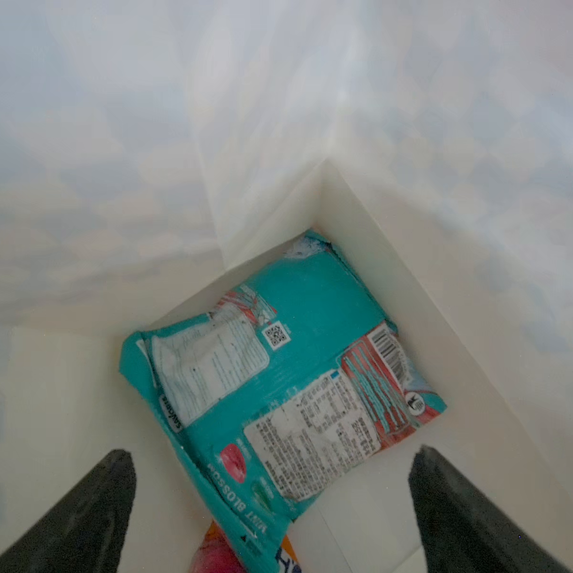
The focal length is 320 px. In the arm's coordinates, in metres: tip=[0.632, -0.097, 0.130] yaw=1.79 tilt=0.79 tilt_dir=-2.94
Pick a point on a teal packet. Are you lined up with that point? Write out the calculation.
Teal packet: at (280, 385)
Spot straight below the gripper: (268, 433)
Offset right in the picture ≈ 0.007 m
Offset up in the picture ≈ 0.026 m
Picture right, in the arm's axes = (cos(yaw), sin(yaw)) = (cos(1.79), sin(1.79)) = (-0.217, 0.976)
Picture up, in the arm's axes = (-sin(yaw), cos(yaw)) = (-0.976, -0.217)
Move = offset right × picture right + offset up × picture up = 0.007 × (-0.217, 0.976) + 0.026 × (-0.976, -0.217) = (-0.027, 0.001) m
New position = tip + move = (0.632, -0.097) + (-0.027, 0.001) = (0.605, -0.096) m
Distance to move = √((-0.027)² + 0.001²) = 0.027 m
Lined up (within 0.02 m)? 0.027 ≥ 0.02, so no
